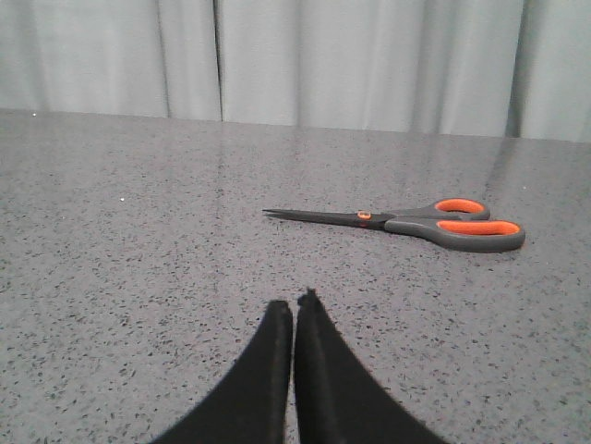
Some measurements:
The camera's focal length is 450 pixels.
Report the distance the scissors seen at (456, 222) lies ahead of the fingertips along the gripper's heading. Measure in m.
~0.226 m.
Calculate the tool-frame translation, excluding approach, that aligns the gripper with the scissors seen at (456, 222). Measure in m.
0.127 m right, 0.065 m down.
